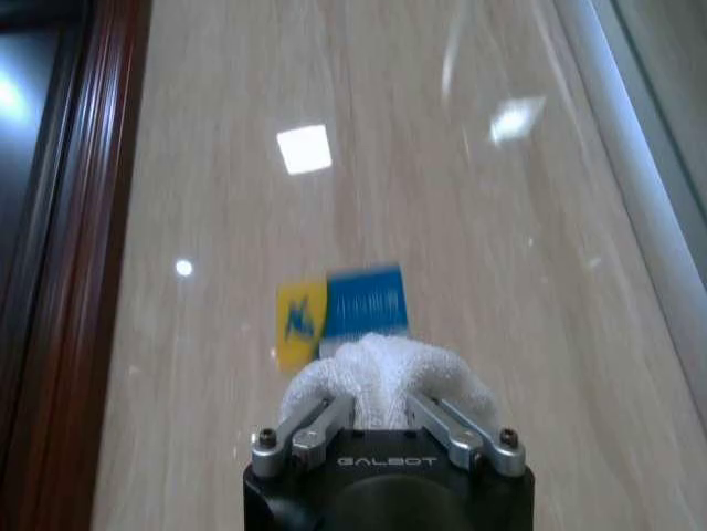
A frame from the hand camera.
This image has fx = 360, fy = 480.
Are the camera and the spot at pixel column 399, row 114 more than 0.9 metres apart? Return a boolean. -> false
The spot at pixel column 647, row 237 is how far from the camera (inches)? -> Roughly 12.4 inches from the viewpoint.
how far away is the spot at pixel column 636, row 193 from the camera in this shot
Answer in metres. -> I'd estimate 0.330 metres.
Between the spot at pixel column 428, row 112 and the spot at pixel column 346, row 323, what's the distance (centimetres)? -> Just about 19.1 centimetres.
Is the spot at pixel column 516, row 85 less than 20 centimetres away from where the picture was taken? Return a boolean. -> false
